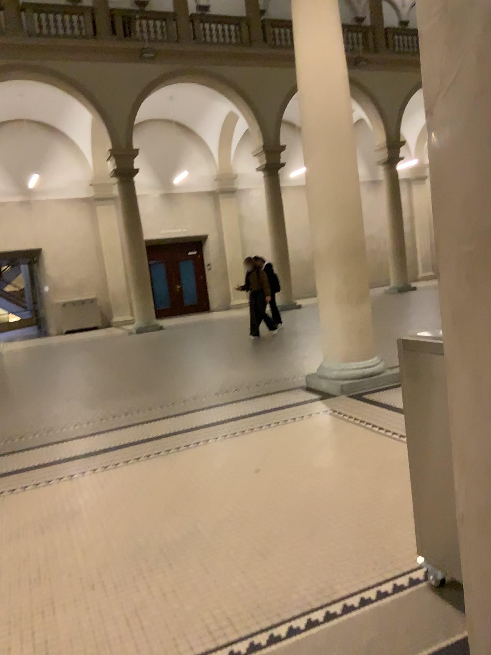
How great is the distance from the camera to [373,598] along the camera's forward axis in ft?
7.00

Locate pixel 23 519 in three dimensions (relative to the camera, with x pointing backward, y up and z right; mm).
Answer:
(-3307, -1209, -1345)

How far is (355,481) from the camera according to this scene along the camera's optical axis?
10.9ft

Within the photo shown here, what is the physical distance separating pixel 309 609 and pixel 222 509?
42.9 inches

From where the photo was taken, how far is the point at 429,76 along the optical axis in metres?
1.29

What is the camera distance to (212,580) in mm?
2404

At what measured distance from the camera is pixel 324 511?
9.69 feet

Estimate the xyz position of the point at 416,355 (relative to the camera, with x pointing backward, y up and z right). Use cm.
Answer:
(-183, -12, 58)

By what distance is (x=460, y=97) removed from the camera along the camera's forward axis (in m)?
1.19

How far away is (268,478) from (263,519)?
57cm

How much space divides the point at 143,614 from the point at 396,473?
69.5 inches

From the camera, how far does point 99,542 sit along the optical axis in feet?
9.49

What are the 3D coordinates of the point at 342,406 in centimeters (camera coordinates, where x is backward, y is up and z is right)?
(-493, -78, 89)

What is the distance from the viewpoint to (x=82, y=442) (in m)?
4.67

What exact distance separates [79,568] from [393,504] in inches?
65.0

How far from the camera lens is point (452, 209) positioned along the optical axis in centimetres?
127

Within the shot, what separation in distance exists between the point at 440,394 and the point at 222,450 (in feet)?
9.51

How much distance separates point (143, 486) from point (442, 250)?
2.86 metres
